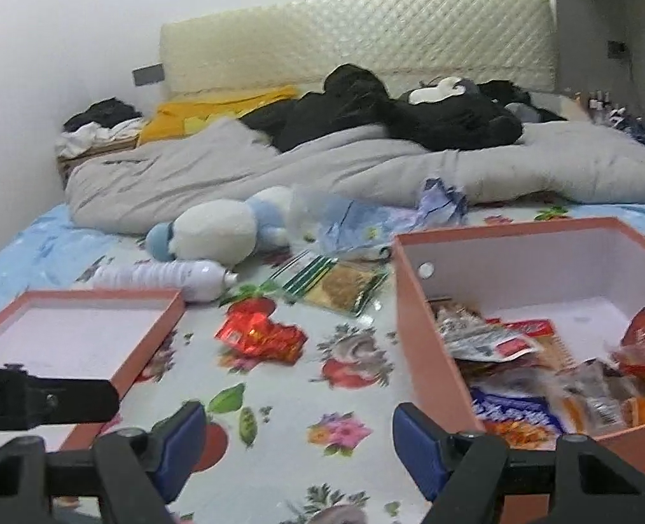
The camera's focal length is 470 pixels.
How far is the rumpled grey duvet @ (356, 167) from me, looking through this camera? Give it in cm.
90.8 centimetres or so.
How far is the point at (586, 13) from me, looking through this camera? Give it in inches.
I'd estimate 69.3 inches.
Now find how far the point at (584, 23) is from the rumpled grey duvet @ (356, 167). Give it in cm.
Just about 176.1 centimetres.
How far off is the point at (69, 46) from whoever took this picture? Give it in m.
I'd estimate 1.958 metres.
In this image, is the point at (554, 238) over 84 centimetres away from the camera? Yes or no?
no
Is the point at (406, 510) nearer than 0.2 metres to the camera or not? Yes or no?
no
